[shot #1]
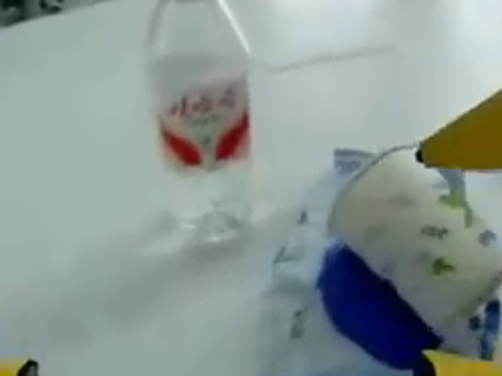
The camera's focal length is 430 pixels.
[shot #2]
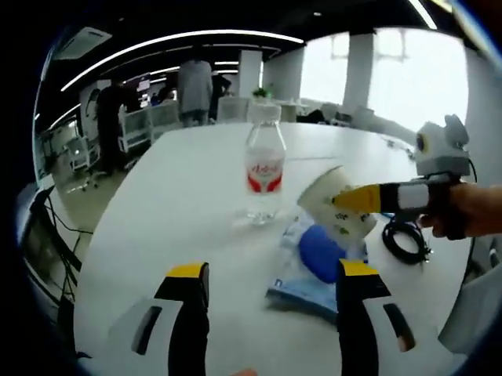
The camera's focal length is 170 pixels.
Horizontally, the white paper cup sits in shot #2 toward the right.
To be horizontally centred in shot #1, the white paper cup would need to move left.
